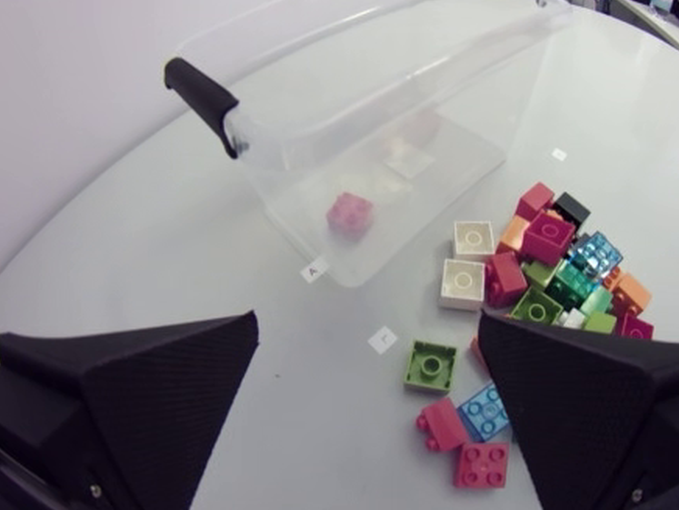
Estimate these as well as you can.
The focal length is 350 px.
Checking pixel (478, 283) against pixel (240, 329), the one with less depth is pixel (240, 329).
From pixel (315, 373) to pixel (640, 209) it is 362 mm.
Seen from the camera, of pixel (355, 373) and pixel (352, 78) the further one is pixel (352, 78).
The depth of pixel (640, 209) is 272 mm.
